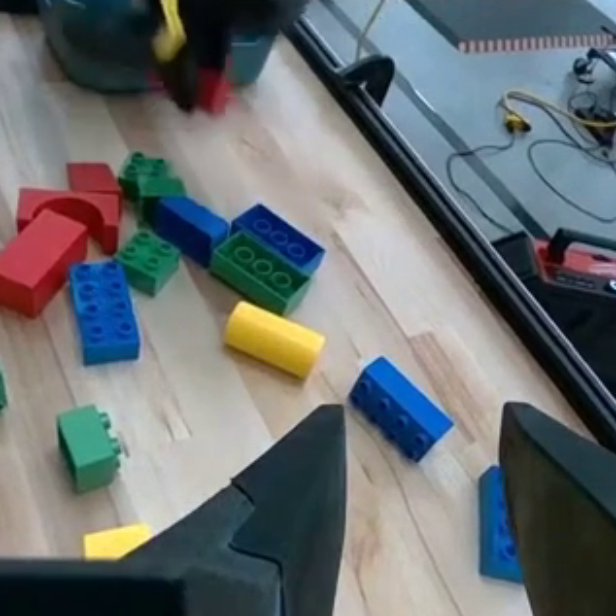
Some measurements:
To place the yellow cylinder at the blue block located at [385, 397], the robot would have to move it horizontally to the right in the image.
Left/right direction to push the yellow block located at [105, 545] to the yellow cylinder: right.
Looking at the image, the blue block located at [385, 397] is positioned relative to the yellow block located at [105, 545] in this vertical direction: up.
